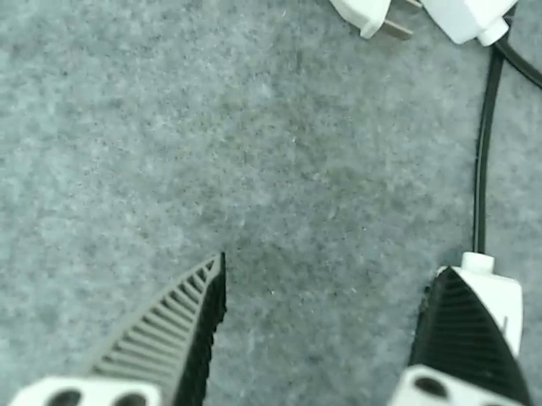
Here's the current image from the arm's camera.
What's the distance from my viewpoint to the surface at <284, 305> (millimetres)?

About 149 mm from the camera.

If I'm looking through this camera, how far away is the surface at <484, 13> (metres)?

0.156 m from the camera.

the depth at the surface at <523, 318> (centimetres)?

Looks like 16.5 cm.

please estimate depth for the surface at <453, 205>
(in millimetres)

163 mm.

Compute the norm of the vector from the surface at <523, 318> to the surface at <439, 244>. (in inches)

2.0 in or so.

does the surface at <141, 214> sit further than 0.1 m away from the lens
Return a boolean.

True

